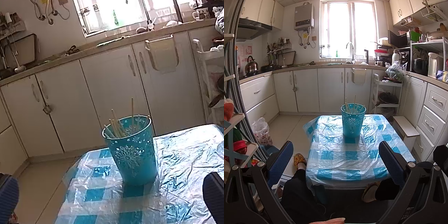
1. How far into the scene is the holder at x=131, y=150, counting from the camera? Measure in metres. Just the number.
0.56
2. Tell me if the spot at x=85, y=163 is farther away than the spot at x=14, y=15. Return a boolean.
False
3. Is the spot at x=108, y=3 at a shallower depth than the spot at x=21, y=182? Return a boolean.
False
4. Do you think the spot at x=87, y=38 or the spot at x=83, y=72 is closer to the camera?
spot at x=83, y=72
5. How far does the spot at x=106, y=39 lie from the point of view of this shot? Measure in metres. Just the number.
1.99
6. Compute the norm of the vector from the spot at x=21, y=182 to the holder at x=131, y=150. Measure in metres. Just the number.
1.43
